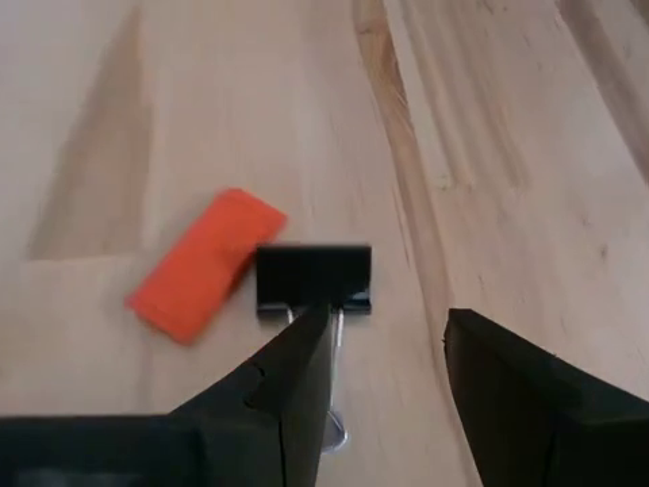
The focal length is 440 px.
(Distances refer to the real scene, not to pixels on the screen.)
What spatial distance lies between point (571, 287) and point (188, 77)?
0.501 feet

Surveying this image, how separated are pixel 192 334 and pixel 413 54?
0.456 ft

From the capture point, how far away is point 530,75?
17.8 cm

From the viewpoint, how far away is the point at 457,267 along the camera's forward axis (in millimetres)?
135

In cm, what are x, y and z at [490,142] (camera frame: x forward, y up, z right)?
(15.9, 3.8, 6.2)

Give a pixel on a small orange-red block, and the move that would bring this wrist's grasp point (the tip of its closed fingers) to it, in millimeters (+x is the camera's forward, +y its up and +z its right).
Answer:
(206, 283), offset (15, 8, -50)

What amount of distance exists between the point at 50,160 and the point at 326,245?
0.10 metres

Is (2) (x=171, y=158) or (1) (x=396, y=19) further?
(1) (x=396, y=19)

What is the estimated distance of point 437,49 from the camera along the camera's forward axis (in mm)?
182

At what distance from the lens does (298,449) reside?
2.72 inches

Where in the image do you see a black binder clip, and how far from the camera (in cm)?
[314,276], 12.2 cm

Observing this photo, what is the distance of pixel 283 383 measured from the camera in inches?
2.62

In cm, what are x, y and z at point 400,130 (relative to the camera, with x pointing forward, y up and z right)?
(16.0, 4.1, 2.8)

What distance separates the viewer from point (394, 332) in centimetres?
12.5

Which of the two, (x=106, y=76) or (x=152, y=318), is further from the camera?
(x=106, y=76)

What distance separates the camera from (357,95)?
167 millimetres

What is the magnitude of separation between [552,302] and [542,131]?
0.233 ft

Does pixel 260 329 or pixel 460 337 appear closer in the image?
pixel 460 337

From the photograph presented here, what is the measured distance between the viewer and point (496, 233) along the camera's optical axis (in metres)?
0.14
